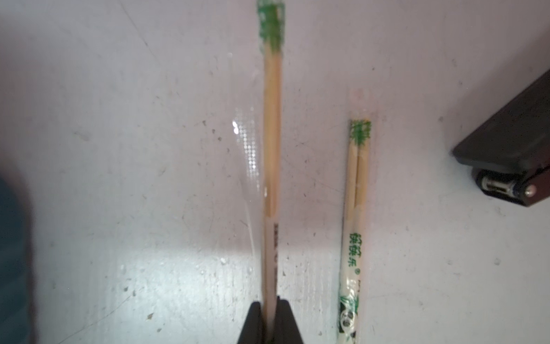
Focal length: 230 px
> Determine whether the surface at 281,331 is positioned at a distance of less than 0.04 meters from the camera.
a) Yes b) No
b
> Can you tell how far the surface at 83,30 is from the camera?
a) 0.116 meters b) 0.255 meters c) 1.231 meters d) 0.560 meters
a
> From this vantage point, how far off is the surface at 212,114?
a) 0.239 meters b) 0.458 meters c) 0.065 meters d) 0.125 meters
d
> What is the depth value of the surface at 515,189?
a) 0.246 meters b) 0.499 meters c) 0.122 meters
c
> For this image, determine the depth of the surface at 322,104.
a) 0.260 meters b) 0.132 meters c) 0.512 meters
b
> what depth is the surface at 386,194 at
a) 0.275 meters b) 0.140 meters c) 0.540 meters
b
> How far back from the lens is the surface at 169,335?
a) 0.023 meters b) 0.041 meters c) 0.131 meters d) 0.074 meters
c
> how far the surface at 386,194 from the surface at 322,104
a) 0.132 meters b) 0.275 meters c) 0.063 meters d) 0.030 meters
c
